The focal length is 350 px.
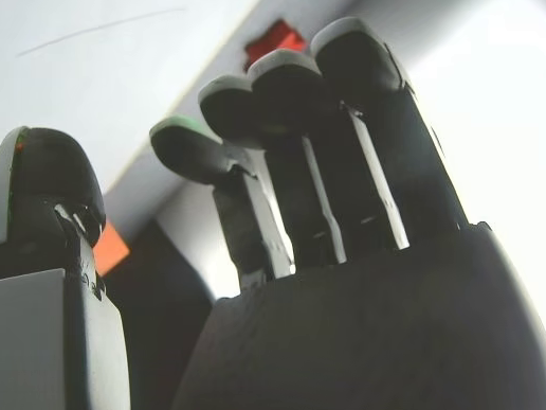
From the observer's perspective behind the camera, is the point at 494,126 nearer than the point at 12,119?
No

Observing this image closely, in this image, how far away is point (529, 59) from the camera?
30.4 cm

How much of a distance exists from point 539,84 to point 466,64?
66 mm

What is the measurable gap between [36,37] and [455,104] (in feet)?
1.134

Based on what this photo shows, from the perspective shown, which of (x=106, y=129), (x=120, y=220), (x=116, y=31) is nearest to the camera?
(x=116, y=31)

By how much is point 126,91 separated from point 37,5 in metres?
0.088

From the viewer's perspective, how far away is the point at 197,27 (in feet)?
0.728

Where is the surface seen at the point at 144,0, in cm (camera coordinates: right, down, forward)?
(-6.3, -10.1, 17.7)

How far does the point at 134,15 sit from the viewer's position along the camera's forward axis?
0.597ft

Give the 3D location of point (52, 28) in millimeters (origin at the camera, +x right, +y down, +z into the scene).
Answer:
(-96, -77, 158)

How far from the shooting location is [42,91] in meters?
0.187

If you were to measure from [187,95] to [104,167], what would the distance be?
9.5cm

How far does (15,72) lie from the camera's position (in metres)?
0.166

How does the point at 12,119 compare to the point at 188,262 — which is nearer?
the point at 12,119

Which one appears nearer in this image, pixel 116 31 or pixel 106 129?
pixel 116 31

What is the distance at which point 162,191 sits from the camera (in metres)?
0.473

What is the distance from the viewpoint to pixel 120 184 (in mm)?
361

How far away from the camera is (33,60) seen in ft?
0.546

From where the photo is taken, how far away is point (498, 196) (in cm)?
35.3

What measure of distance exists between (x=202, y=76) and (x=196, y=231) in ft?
0.923

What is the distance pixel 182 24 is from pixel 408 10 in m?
0.238

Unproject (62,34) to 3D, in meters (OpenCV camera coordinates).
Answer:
(-0.096, -0.078, 0.164)

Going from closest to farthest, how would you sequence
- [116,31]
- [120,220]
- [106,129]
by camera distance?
[116,31] < [106,129] < [120,220]
